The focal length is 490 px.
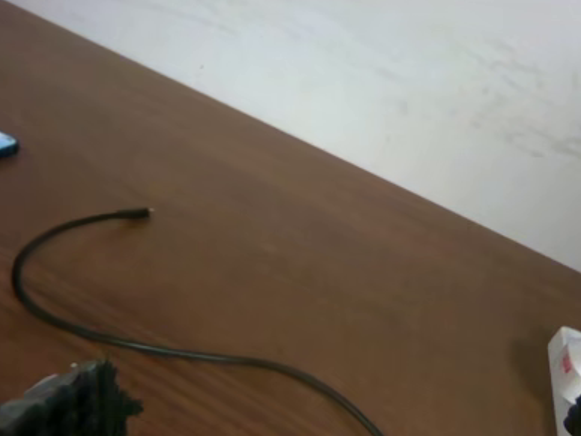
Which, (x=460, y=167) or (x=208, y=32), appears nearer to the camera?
(x=460, y=167)

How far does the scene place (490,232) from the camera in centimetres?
59.2

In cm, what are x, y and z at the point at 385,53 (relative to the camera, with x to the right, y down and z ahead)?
(11.4, -19.7, 56.8)

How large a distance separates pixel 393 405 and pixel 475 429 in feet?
0.20

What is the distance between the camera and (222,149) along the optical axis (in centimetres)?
55.8

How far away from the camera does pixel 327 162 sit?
61.8cm

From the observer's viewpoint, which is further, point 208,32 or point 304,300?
point 208,32

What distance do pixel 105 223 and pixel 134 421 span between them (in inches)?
6.78

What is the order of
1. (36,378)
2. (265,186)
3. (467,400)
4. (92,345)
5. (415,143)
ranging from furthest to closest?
(415,143) → (265,186) → (467,400) → (92,345) → (36,378)

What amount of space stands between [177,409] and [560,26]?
51.8 centimetres

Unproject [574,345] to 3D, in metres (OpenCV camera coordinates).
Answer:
(0.216, 0.098, 0.346)

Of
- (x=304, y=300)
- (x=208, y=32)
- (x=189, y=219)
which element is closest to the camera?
(x=304, y=300)

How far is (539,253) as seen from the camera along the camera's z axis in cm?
58.7

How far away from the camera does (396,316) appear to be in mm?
400

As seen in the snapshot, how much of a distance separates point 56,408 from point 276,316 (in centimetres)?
28.5

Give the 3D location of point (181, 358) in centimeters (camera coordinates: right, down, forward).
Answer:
(-6.5, 8.6, 30.9)

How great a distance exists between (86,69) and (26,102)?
5.18 inches

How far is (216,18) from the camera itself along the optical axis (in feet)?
2.06

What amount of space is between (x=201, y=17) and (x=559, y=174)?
48.8 centimetres

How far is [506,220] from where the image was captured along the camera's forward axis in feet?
1.94

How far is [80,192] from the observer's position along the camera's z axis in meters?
0.42

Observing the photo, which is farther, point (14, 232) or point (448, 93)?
point (448, 93)

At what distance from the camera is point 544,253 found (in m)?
0.59
